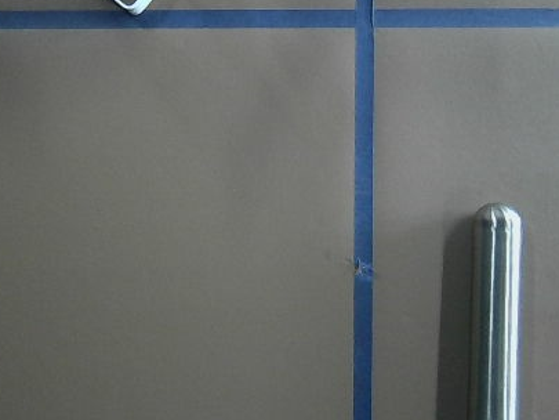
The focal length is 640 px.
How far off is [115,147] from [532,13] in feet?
0.763

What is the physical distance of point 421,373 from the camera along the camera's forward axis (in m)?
0.350

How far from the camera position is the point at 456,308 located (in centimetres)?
34.8

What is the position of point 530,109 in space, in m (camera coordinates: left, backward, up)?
(-0.133, -0.340, 0.053)

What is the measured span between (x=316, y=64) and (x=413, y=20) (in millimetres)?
56

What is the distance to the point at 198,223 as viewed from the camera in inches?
13.58

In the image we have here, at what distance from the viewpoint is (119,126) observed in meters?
0.341

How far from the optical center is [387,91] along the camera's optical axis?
339 millimetres

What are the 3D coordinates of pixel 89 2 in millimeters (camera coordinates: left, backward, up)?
(102, -336, 111)

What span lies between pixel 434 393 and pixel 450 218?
0.093m

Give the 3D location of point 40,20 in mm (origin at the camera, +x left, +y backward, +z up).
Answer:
(128, -337, 102)

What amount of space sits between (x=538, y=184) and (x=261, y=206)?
0.147 meters

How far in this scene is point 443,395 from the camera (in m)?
0.351

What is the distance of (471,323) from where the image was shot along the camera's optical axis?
344 mm

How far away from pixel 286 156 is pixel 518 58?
0.133m

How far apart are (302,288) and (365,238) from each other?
43 mm

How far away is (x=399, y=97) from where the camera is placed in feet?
1.114

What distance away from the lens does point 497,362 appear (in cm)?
33.4
